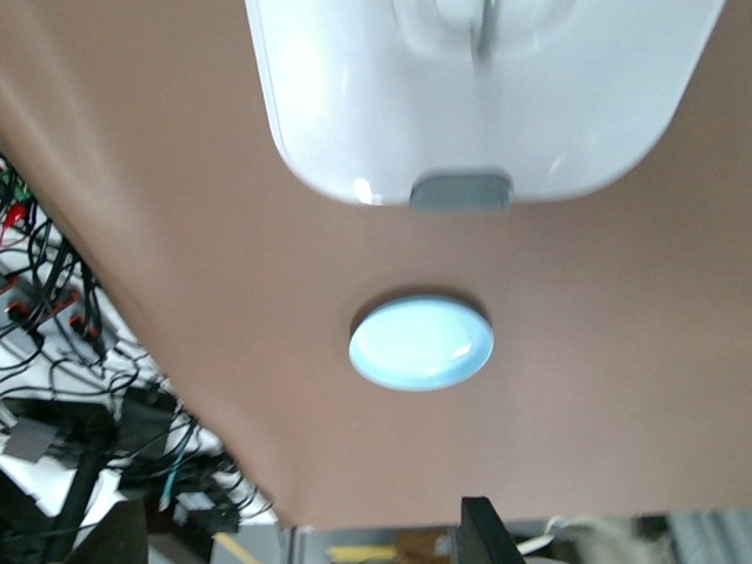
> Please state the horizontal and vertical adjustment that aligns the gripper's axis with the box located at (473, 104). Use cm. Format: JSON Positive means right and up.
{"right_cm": 9.0, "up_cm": 16.2}
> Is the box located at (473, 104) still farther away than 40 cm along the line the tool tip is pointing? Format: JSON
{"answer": false}
